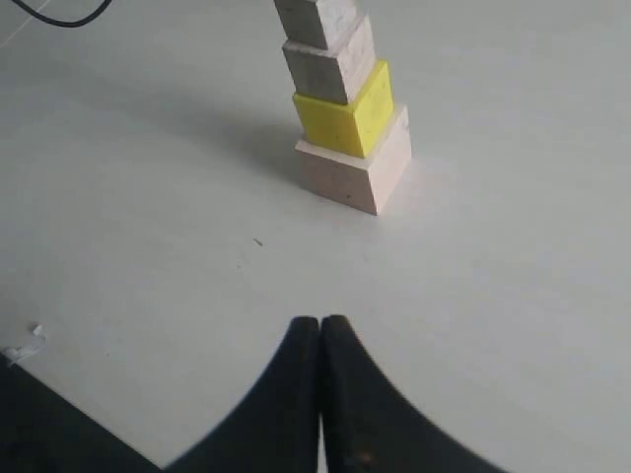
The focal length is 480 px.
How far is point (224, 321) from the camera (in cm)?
46.9
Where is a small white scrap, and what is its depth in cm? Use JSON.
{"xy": [28, 343], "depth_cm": 50.9}
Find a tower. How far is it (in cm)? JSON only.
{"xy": [348, 116], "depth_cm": 39.0}
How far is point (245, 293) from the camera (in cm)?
48.0
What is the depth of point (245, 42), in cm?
68.3
